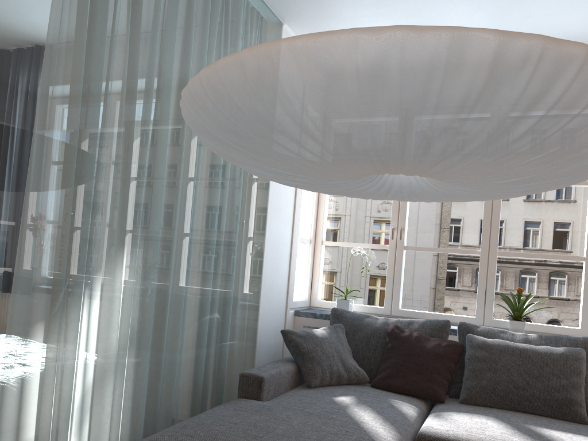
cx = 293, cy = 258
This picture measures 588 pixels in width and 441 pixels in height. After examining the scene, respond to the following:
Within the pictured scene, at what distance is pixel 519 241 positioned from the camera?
2143 inches

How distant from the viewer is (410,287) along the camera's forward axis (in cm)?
5958

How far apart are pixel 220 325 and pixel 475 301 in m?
57.5

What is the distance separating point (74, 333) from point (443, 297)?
58.4 m

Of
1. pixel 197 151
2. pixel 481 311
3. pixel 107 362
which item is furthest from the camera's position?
pixel 481 311

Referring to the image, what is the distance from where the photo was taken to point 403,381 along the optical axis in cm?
306

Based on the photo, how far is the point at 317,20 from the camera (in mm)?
3360

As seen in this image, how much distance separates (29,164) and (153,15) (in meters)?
0.96

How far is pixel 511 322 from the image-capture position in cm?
349

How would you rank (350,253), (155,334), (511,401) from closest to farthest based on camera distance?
(155,334) < (511,401) < (350,253)

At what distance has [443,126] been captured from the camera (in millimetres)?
1142

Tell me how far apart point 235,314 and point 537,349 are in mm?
1792

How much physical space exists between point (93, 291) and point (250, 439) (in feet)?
2.84

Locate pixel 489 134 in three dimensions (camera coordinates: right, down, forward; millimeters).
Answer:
(445, -283, 1155)

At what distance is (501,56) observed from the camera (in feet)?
3.25

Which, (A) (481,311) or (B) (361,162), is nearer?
(B) (361,162)

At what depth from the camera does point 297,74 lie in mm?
1110

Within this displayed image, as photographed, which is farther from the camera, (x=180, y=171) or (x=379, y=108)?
(x=180, y=171)

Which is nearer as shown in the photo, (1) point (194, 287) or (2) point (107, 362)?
(2) point (107, 362)

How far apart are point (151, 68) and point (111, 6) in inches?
12.0

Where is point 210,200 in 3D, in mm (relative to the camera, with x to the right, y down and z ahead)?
(-456, -319, 2769)

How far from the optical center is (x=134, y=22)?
2.13 metres

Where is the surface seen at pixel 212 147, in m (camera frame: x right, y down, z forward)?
(-0.27, -0.36, 1.67)
